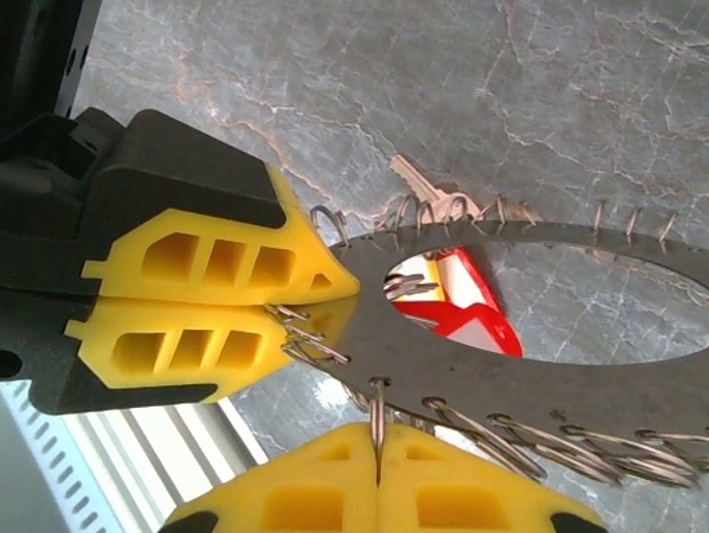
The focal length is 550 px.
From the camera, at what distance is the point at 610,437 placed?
90 millimetres

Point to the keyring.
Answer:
(558, 391)

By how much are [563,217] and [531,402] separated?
0.142 meters

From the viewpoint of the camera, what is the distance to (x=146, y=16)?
32.0cm

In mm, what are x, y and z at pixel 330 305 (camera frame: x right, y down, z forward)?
(-6, 10, 139)

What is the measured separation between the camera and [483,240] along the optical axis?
0.219 meters

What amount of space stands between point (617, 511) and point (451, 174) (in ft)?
0.512

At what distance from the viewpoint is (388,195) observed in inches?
10.10

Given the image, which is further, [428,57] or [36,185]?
[428,57]

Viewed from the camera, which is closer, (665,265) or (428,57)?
(665,265)

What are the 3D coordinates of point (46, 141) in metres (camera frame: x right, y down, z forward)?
(-0.062, -0.025, 0.112)

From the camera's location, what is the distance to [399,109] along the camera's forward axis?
253mm

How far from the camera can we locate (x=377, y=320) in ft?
0.433

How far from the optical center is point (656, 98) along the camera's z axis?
0.676ft

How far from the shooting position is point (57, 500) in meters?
0.360

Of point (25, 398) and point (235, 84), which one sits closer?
point (235, 84)

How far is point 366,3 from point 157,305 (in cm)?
20.4

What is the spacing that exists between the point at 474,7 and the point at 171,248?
0.625 ft
